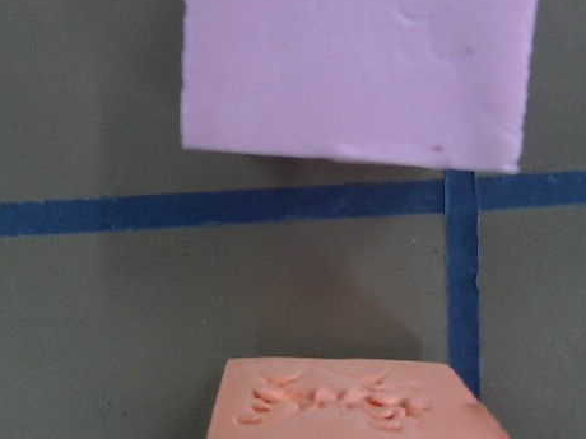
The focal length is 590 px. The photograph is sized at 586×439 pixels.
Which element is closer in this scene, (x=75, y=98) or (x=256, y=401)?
(x=256, y=401)

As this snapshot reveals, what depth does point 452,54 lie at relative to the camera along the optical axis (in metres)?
0.104

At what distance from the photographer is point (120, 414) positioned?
0.178m

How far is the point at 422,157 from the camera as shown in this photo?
10.7cm

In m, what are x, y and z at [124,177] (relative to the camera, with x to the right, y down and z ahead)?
(-0.047, -0.012, 0.166)

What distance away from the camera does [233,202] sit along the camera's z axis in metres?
0.168

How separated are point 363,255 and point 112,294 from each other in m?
0.073

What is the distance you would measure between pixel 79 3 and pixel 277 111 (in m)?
0.085

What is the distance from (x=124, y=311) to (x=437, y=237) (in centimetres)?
9.3

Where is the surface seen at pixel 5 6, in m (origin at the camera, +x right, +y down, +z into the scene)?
(-0.077, -0.057, 0.158)

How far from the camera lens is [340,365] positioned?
154 mm

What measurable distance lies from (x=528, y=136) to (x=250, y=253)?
0.281 feet

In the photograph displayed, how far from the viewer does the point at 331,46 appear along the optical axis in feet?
0.341

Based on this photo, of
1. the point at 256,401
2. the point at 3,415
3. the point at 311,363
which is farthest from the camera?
the point at 3,415

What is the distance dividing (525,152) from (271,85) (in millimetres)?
94

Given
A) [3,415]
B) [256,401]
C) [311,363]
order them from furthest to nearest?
1. [3,415]
2. [311,363]
3. [256,401]

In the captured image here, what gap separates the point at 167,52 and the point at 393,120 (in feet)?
0.265

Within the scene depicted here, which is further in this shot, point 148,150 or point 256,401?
point 148,150

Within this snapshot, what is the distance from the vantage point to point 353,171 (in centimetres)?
16.7

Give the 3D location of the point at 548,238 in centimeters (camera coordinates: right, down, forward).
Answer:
(7.4, 0.6, 17.1)

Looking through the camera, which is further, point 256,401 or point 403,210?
point 403,210

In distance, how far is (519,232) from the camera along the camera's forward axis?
6.71 inches

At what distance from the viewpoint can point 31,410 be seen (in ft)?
0.581
